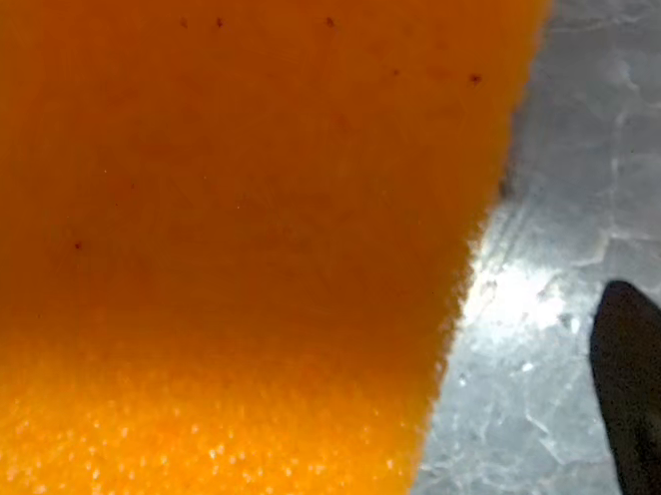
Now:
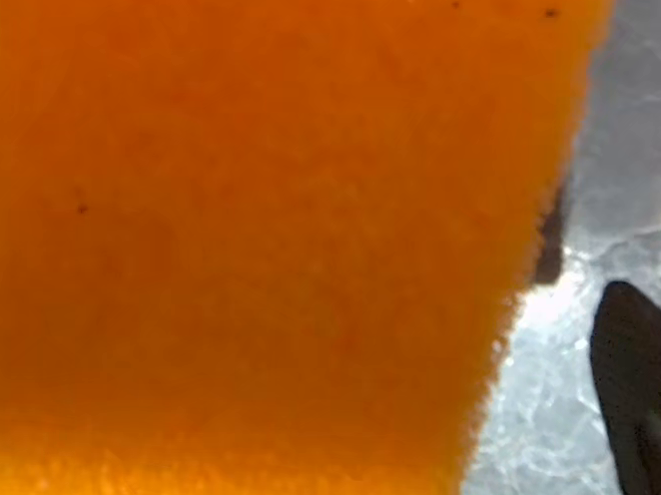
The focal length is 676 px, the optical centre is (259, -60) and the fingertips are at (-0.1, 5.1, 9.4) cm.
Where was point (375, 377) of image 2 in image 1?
[331, 394]
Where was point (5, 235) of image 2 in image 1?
[12, 268]
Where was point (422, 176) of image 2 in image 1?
[370, 217]
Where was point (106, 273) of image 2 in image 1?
[95, 301]
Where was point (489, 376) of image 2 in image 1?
[433, 395]
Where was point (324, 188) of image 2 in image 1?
[284, 227]
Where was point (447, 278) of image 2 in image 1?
[393, 307]
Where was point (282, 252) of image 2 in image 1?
[248, 284]
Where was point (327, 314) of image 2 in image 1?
[286, 338]
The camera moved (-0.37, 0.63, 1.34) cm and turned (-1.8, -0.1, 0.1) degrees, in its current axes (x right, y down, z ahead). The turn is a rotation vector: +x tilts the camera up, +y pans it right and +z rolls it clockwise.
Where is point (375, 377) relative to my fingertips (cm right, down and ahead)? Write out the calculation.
In image 1: (331, 394)
Lens distortion: small
Corrected for the turn = (331, 394) rotated by (1.8, 0.1, -0.1) degrees = (331, 364)
Shift in x = 331 - 375 = -44 px
Pixels from centre = 331 - 259 = 72 px
Depth = (focal length · move right - pixels from centre · move ahead) / shift = (676 · (-0.37) - 72 · 1.34) / (-44) = (-250.12 - 96.48) / (-44) = -346.6 / (-44) = 7.9 cm
Right of the camera ≈ 1.3 cm
Down from the camera ≈ 4.8 cm
Offset = (right, down, depth) - fingertips = (1.3, 4.8, 7.9) - (-0.1, 5.1, 9.4) = (1.4, -0.3, -1.5) cm
Between the fingers? yes
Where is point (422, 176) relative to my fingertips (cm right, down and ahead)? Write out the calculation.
In image 1: (370, 217)
Lens distortion: small
Corrected for the turn = (370, 217) rotated by (1.8, 0.1, -0.1) degrees = (370, 192)
Shift in x = 370 - 422 = -52 px
Pixels from centre = 370 - 259 = 111 px
Depth = (focal length · move right - pixels from centre · move ahead) / shift = (676 · (-0.37) - 111 · 1.34) / (-52) = (-250.12 - 148.74) / (-52) = -398.86 / (-52) = 7.7 cm
Right of the camera ≈ 1.9 cm
Down from the camera ≈ 2.5 cm
Offset = (right, down, depth) - fingertips = (1.9, 2.5, 7.7) - (-0.1, 5.1, 9.4) = (2.0, -2.6, -1.7) cm
Between the fingers? no
